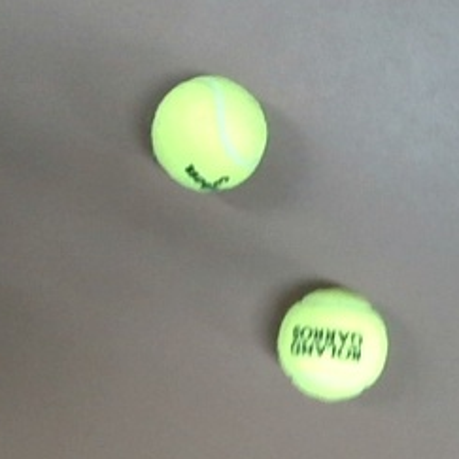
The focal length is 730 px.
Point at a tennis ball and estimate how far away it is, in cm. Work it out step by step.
Position in the image: (210, 123)
Endpoints: (168, 93), (250, 175)
Apparent span = sqrt((250 - 168)^2 + (175 - 93)^2) = 116 px
True span ≈ 6.5 cm
Depth = focal length * true span / apparent span = 730 * 6.5 / 116 = 40.9 cm
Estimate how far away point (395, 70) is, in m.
0.447
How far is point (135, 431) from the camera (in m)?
0.521
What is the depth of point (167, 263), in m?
0.489
